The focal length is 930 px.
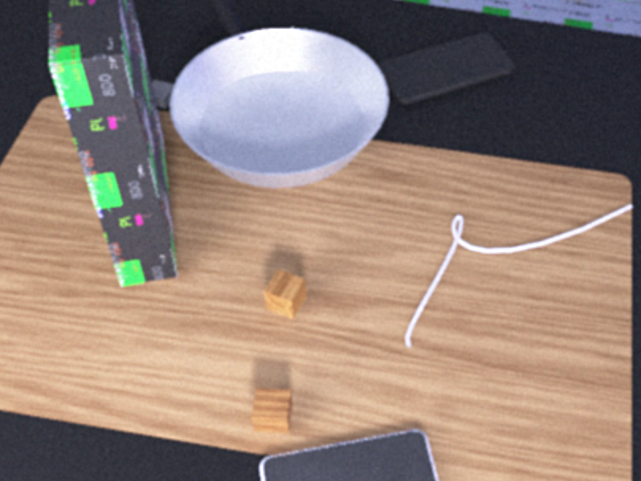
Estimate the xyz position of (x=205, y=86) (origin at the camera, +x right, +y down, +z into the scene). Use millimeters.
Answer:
(-132, -178, 1086)

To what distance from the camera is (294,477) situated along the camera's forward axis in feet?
2.59

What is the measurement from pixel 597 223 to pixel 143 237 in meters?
0.46

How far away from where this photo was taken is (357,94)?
3.559 feet

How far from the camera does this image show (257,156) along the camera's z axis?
103.3cm

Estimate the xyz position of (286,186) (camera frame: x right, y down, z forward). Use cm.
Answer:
(-3.6, -5.8, 100.3)

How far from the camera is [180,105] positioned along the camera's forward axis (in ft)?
3.42

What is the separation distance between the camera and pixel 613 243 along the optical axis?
94.5 centimetres

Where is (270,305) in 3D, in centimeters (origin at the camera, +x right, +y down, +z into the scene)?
(-4.7, 6.2, 90.1)

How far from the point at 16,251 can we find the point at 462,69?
54.4cm

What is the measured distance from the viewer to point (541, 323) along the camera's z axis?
2.910 ft

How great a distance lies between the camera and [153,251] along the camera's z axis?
90.0 cm

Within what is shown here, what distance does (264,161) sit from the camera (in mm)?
1028

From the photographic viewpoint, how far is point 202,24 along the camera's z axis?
1.19 meters
